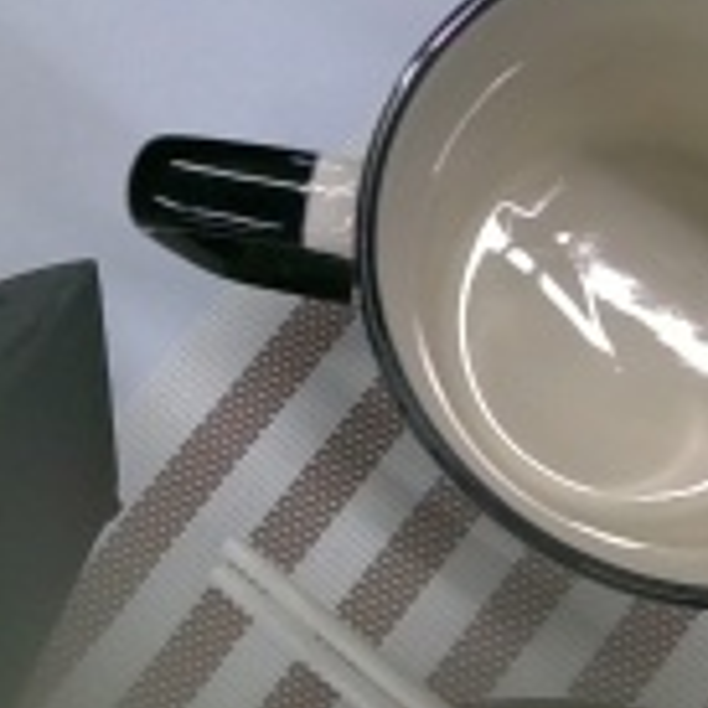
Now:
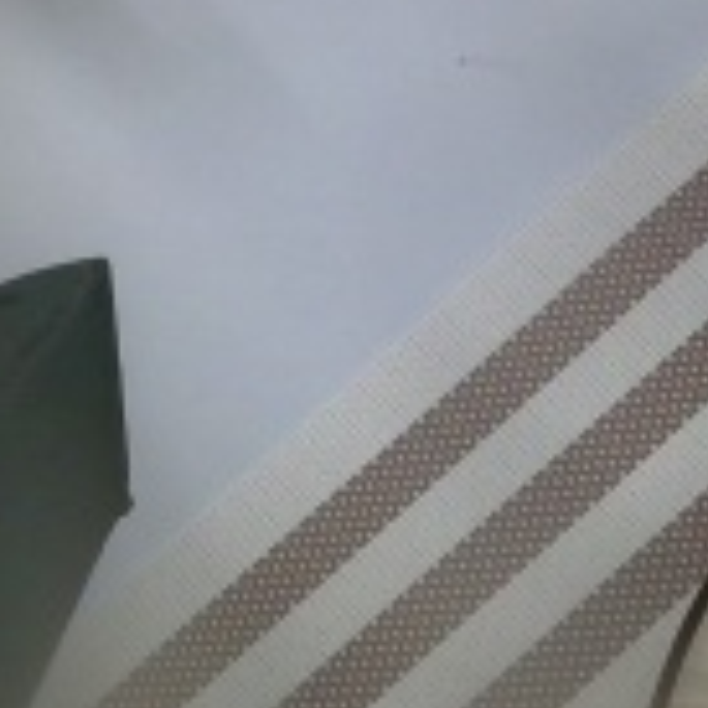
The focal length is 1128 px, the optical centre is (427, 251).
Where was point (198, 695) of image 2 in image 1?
out of view
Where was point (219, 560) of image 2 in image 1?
out of view
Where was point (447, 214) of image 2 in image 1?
out of view
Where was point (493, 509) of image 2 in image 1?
out of view
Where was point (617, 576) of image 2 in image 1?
out of view
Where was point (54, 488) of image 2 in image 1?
on the gripper
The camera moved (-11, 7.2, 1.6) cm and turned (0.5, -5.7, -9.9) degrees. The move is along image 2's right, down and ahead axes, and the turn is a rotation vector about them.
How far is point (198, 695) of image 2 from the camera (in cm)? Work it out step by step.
In image 1: out of view, so can't triangulate
Depth by eye ≈ 21.2 cm
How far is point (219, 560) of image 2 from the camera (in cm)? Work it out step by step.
In image 1: out of view, so can't triangulate
Depth by eye ≈ 21.7 cm
